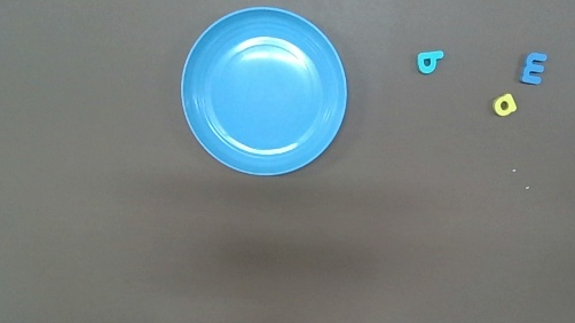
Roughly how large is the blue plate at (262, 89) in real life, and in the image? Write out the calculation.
Actual size ≈ 19.7 cm
Opposite edges: (205, 31), (323, 150)
Size in pixels = √((323 - 205)² + (150 - 31)²) = 168 px
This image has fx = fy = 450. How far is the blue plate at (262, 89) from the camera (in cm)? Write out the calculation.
Depth = focal length × actual size / size in pixels = 450 × 19.7 / 168 = 52.8 cm
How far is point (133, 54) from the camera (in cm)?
54.1
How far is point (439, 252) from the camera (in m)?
0.606
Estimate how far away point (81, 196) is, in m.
0.583
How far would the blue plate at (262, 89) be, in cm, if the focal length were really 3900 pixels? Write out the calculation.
Depth = focal length × actual size / size in pixels = 3900 × 19.7 / 168 = 457.3 cm
